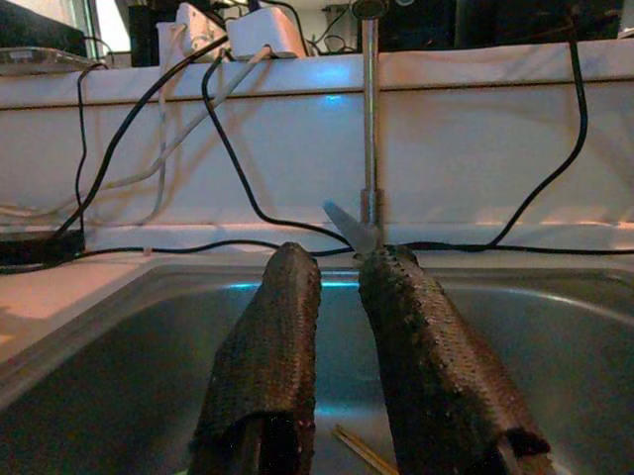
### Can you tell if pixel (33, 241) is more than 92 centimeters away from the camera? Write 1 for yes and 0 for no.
0

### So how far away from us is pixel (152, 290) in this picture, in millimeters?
It's roughly 420 millimeters from the lens.

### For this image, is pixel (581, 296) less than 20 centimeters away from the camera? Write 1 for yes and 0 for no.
0

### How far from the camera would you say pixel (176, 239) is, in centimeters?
Maybe 52.8 centimeters.

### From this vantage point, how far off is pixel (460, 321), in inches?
The depth is 2.8 inches.

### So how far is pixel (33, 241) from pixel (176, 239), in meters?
0.179 meters or so.

